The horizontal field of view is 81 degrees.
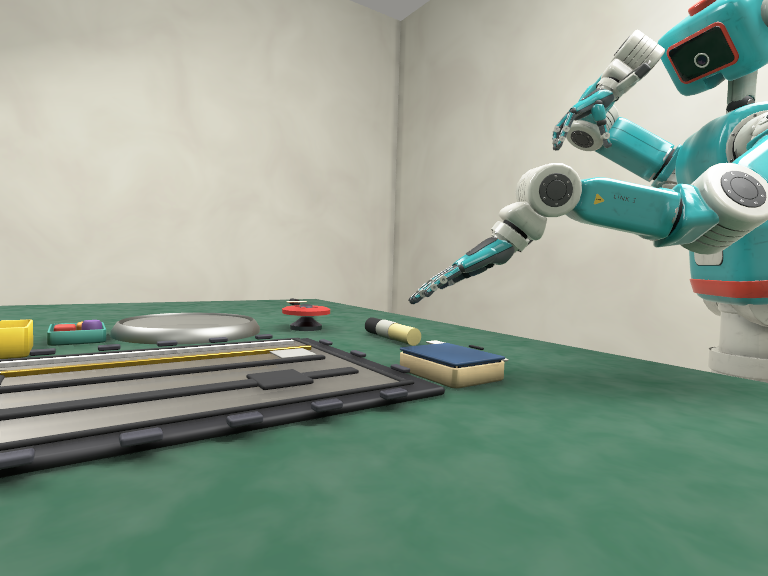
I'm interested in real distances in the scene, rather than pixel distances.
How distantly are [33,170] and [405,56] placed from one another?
2.06 m

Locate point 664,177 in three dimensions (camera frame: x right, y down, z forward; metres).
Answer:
(0.555, -0.219, 0.889)

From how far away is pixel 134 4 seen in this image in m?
2.01

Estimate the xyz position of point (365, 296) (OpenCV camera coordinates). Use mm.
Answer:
(-115, 53, 2798)

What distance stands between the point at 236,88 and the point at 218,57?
0.515 feet

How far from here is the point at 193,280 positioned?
2223mm

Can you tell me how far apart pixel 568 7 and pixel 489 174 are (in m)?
0.74

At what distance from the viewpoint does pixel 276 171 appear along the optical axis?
2.43 metres

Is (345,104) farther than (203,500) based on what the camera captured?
Yes

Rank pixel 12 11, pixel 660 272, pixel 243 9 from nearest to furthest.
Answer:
pixel 660 272 → pixel 12 11 → pixel 243 9

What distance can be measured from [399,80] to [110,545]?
3003 millimetres

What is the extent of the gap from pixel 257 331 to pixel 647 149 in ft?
2.71

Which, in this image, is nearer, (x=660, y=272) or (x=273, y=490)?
(x=273, y=490)

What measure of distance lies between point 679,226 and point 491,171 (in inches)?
71.44

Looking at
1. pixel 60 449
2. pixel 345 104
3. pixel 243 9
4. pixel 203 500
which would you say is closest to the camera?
pixel 203 500

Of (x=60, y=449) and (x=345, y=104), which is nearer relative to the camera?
(x=60, y=449)

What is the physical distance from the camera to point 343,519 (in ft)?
0.74

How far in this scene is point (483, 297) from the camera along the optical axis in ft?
7.42

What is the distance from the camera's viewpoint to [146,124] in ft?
6.78

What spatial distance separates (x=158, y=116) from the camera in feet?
6.86

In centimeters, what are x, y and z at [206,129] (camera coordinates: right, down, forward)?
(-87.5, -78.1, 221.4)

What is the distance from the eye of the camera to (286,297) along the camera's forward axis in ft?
8.21

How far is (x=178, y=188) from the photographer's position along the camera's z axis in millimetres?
2159
